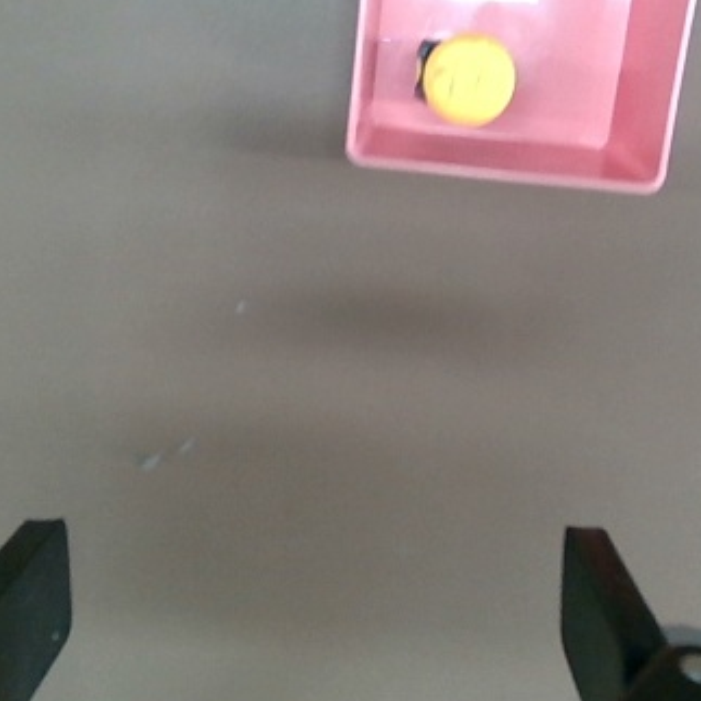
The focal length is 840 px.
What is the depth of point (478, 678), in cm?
52.7
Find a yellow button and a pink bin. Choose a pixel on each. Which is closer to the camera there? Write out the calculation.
Yellow button: pixel (467, 74), depth ≈ 35.4 cm
Pink bin: pixel (587, 9), depth ≈ 42.6 cm
Compare the depths: 35.4 < 42.6
Closer to the camera: yellow button
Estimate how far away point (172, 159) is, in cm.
44.5
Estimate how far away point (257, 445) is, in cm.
48.6
